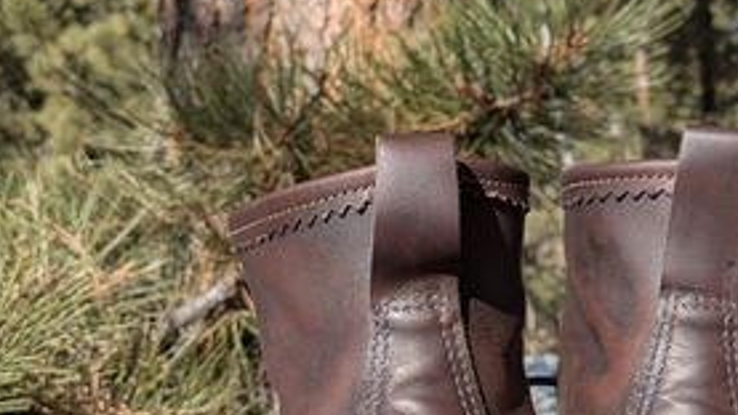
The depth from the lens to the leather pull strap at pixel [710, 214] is 55.6 centimeters.
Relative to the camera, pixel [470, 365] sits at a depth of 55.7 centimeters.
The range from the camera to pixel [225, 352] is 78.2 centimeters.
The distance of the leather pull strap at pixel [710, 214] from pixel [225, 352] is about 30.6 centimeters.
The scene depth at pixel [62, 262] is 72.8 centimeters.
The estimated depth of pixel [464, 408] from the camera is 55.2 centimeters.
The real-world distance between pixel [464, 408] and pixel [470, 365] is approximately 1.3 centimeters.
